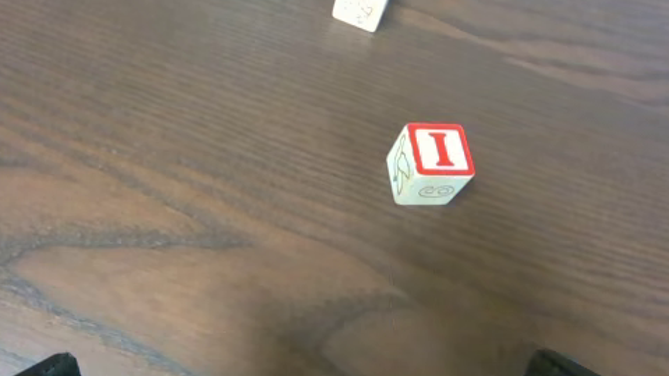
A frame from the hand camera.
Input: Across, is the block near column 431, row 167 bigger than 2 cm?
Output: Yes.
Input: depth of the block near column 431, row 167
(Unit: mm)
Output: 209 mm.
